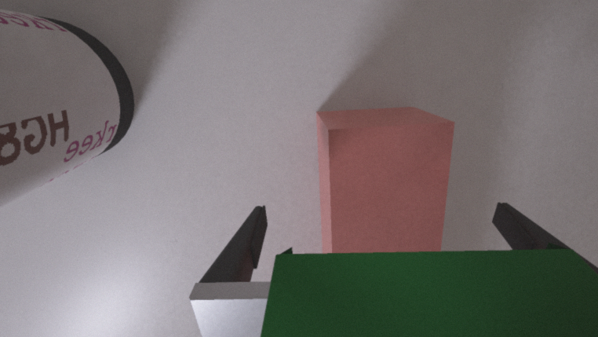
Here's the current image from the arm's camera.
Question: Check the distance from my fingertips to the block. Use a full sentence.
Answer: The block is located 1.5 cm from the end effector's fingertips.

Question: How distant is the surface at (474, 60) from the gripper fingertips? Use a full sentence.
Answer: The surface at (474, 60) lies roughly 10.6 cm from the fingertips.

Question: The surface at (543, 18), relative to the gripper: left side or right side? Use a full sentence.
Answer: With the gripper as reference, the surface at (543, 18) sits to the right.

Question: Compute the lateral displacement of the surface at (139, 264) from the center of the fingertips. Use a full sentence.
Answer: To be in line with the surface at (139, 264), the fingertips should slide 13.3 cm left.

